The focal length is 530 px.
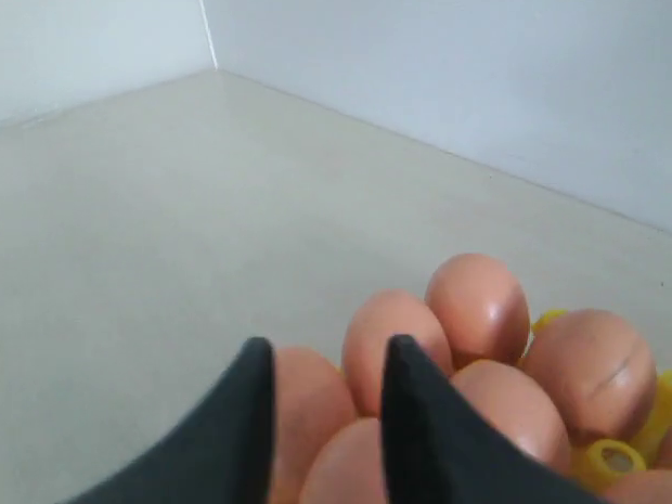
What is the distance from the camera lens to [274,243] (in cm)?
39.8

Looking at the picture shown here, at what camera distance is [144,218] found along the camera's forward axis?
45.3cm

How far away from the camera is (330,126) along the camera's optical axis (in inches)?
23.07

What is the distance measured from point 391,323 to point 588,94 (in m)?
0.25

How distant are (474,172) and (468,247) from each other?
0.12 m

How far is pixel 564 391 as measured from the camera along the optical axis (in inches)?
7.16

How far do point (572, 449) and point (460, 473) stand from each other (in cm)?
12.7

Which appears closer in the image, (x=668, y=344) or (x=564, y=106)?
(x=668, y=344)

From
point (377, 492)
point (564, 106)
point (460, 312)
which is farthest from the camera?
point (564, 106)

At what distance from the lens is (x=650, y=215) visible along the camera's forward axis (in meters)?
0.36

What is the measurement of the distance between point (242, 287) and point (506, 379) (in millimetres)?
214

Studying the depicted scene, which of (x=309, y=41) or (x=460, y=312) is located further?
(x=309, y=41)

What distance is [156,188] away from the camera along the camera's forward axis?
49.9 cm

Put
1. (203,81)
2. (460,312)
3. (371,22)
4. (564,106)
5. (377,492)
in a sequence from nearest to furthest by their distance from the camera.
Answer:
(377,492), (460,312), (564,106), (371,22), (203,81)

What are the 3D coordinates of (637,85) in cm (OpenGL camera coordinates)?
(18.6, 10.3, -33.0)

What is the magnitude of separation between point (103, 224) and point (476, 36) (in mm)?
337

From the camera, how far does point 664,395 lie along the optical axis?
0.20 m

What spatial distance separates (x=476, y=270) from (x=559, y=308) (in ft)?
0.37

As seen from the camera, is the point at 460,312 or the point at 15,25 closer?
the point at 460,312

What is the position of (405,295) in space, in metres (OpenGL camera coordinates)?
(0.029, -0.018, -0.222)

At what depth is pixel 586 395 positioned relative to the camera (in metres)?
0.18

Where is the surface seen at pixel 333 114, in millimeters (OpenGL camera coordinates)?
(-3, 160, -613)

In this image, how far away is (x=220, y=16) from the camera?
720 millimetres
